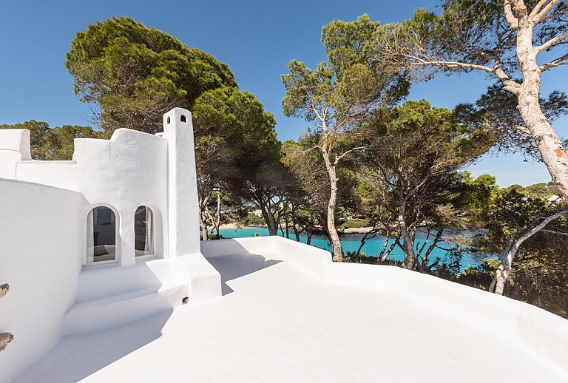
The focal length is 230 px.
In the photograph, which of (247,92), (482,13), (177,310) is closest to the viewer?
(177,310)

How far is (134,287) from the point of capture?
5.45 metres

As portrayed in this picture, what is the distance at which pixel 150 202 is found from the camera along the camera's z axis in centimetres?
612

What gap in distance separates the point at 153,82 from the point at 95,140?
5.74 meters

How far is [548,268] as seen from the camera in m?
11.3

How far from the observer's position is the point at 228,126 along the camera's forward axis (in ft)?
37.7

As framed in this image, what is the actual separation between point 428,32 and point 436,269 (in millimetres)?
15985

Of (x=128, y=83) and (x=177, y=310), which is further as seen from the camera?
(x=128, y=83)

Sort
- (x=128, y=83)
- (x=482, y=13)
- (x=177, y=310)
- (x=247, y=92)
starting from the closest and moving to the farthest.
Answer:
(x=177, y=310)
(x=482, y=13)
(x=128, y=83)
(x=247, y=92)

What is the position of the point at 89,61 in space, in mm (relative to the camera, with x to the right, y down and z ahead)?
(-8818, -5895, 10305)

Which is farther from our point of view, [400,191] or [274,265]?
[400,191]

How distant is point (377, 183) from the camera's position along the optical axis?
1459 centimetres

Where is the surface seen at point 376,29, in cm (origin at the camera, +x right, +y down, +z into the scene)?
(416, -725, 1018)

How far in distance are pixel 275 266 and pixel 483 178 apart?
40.0ft

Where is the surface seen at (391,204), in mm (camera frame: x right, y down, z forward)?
(7092, 853, 14953)

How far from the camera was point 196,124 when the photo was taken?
11.1 meters

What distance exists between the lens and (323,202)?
15.3 m

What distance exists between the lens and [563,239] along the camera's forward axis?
33.9 ft

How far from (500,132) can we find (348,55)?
24.0 feet

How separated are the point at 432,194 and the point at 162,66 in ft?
52.3

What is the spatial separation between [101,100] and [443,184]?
17.8 meters

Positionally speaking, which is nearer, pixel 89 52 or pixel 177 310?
pixel 177 310

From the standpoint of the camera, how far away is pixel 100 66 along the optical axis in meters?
9.84
